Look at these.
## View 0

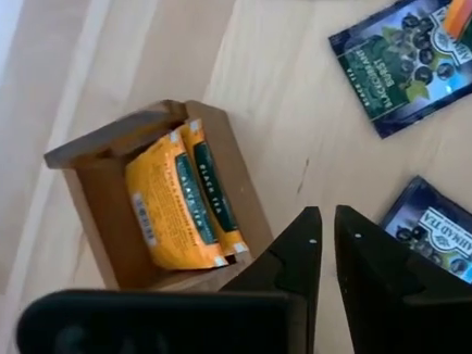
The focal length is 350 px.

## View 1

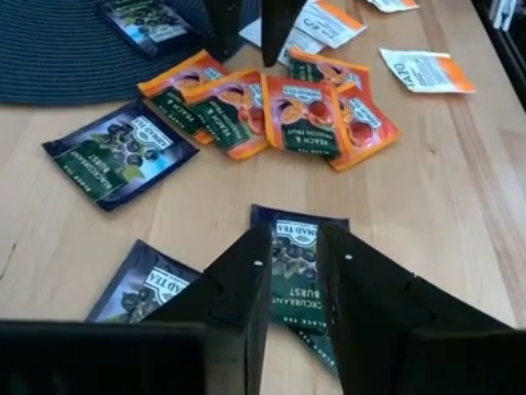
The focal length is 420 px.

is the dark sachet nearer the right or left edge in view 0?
right
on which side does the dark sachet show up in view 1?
left
